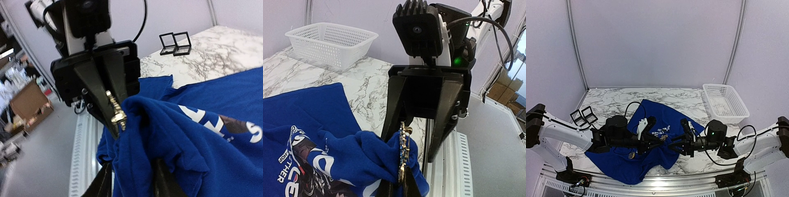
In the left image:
The surface at [22, 93] vs the brooch located at [116, 112]: is the first one nearer the camera?
A: Yes B: No
B
The surface at [143, 65] — depth?
A: 0.600 metres B: 0.329 metres
A
For the log: distance between the surface at [159, 161] and the brooch located at [116, 112]?
A: 0.042 metres B: 0.069 metres
A
